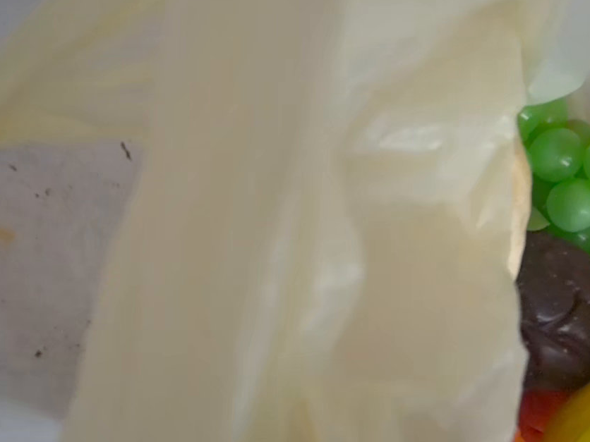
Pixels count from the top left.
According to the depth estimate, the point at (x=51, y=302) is 132mm from the camera.
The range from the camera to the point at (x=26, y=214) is 132mm.
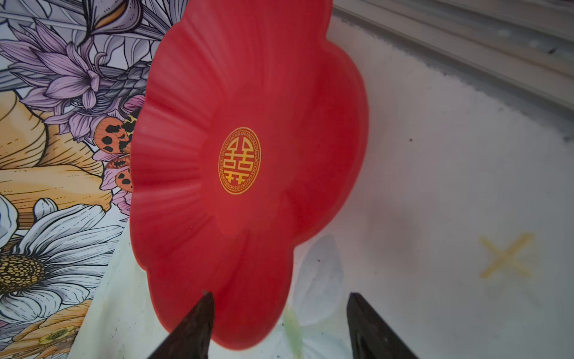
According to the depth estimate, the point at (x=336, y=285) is 127mm from the camera.
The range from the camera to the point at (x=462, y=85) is 99mm.
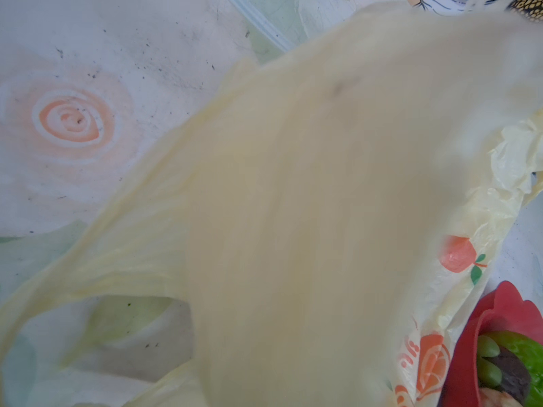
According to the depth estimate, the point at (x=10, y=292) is 111mm from the camera.
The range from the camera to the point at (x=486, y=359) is 222mm.
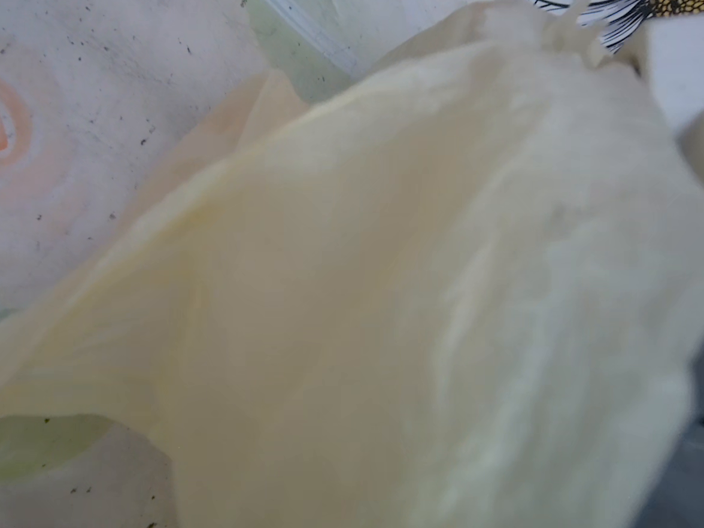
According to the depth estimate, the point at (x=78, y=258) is 137mm from the camera.
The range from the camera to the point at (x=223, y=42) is 205mm.
